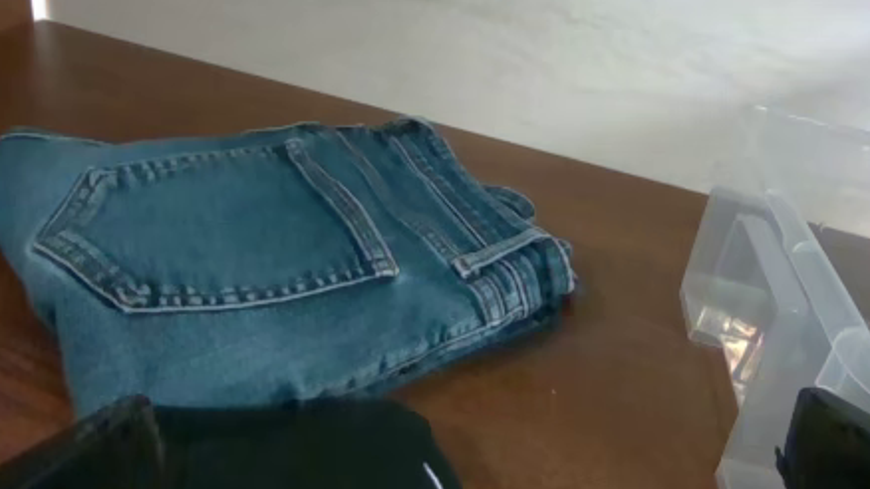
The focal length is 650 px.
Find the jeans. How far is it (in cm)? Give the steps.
Pixel: (265, 267)
Endpoints: (16, 272), (566, 258)
Size in the image = sqrt((566 - 16)^2 + (272 - 258)^2) = 550 px
Actual size: about 27.8 cm
Depth = focal length * actual size / size in the image = 650 * 27.8 / 550 = 32.9 cm
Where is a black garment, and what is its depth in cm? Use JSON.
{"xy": [304, 478], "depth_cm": 24.3}
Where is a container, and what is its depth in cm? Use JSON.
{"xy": [851, 195], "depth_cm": 45.3}
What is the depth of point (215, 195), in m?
0.345
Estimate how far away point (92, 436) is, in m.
0.079
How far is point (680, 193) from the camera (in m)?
0.612
